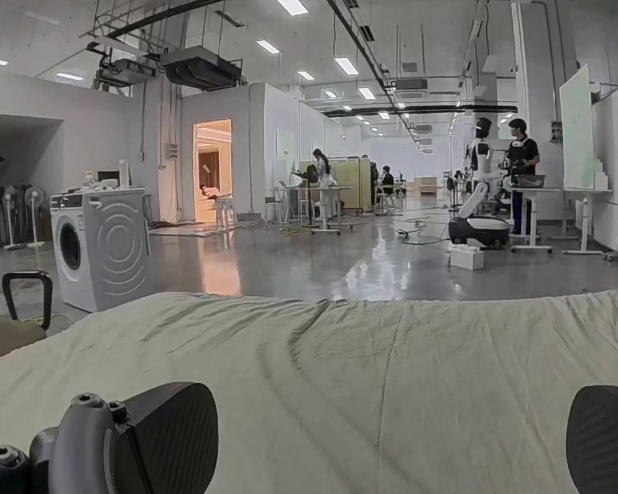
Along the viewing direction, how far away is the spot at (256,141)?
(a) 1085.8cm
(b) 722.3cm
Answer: b
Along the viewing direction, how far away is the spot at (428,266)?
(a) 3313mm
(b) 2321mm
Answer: a
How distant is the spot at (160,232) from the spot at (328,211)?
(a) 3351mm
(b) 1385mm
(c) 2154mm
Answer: a
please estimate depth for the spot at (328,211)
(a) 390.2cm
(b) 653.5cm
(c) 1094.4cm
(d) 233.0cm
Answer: b
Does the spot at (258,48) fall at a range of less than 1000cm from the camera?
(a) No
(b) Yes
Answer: b
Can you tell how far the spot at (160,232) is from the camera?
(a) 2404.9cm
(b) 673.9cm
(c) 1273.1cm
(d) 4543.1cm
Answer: b
